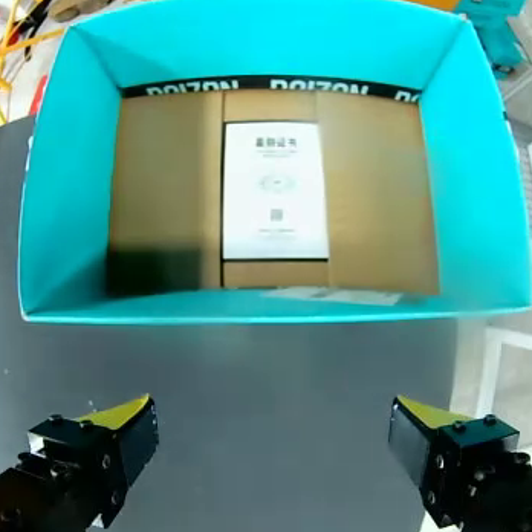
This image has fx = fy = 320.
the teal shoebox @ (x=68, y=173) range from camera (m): 0.249
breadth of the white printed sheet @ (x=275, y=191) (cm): 11.5
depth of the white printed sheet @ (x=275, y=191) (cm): 34.9
